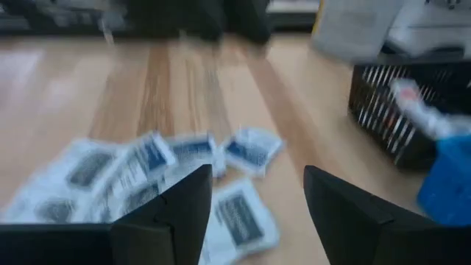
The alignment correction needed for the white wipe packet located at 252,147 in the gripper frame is 0.5 centimetres to the right and 3.2 centimetres down.
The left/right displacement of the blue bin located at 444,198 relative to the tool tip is 12.8 centimetres to the right.
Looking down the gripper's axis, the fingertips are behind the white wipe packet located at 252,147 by 10.0 centimetres.
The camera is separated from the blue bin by 15.8 centimetres.
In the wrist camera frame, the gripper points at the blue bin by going down.
